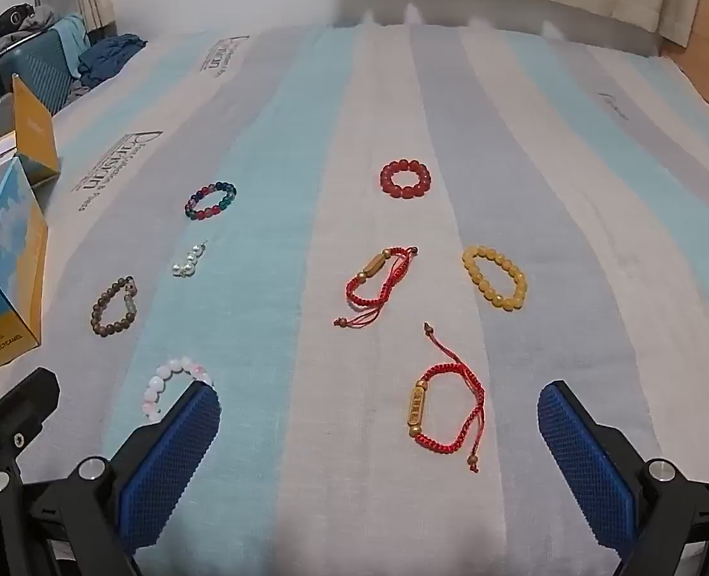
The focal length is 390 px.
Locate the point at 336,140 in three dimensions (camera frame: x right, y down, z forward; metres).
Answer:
(-0.028, -0.214, 0.546)

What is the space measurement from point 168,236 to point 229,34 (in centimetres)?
96.4

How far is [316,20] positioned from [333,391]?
121.9cm

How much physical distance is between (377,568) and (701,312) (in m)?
0.399

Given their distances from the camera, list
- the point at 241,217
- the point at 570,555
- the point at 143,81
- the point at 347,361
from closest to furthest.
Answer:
the point at 570,555
the point at 347,361
the point at 241,217
the point at 143,81

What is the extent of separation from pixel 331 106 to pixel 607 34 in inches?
44.61

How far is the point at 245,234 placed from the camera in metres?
0.395

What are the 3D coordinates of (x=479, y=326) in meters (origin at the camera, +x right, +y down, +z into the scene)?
(0.101, 0.032, 0.308)

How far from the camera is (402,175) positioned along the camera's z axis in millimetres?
471

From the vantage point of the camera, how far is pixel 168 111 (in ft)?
2.262

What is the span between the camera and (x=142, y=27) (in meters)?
1.022

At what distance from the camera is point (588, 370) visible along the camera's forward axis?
0.898ft

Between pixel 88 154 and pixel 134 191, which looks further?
pixel 88 154

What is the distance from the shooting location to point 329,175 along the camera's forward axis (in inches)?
18.63

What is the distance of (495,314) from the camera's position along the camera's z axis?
317 mm

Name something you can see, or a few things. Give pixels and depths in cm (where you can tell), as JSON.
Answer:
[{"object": "gold tube", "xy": [417, 405], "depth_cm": 26.2}, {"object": "yellow bead bracelet", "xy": [495, 277]}]

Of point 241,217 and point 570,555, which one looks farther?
point 241,217

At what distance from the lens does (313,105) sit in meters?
0.651
